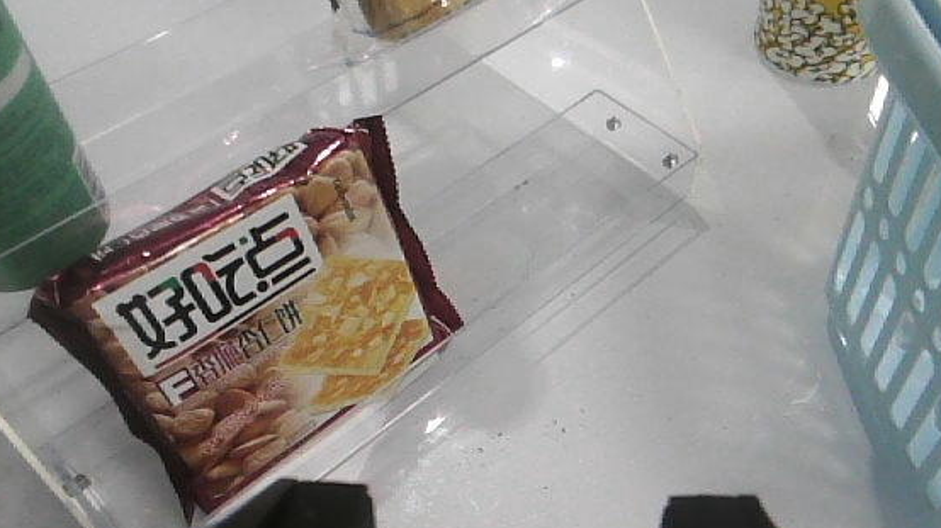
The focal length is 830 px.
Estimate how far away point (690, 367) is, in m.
0.422
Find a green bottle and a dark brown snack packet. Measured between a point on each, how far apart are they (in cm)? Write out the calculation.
Green bottle: pixel (43, 213), depth ~ 29.7 cm
Dark brown snack packet: pixel (243, 318), depth ~ 32.0 cm
Offset in the image plane ~ 7.3 cm
Depth offset = 32.0 - 29.7 = 2.3 cm
Straight-line distance = sqrt(offset in the image plane**2 + depth offset**2) = sqrt(7.3**2 + 2.3**2) = 7.7 cm
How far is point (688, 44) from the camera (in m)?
0.575
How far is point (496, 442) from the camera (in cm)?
39.6
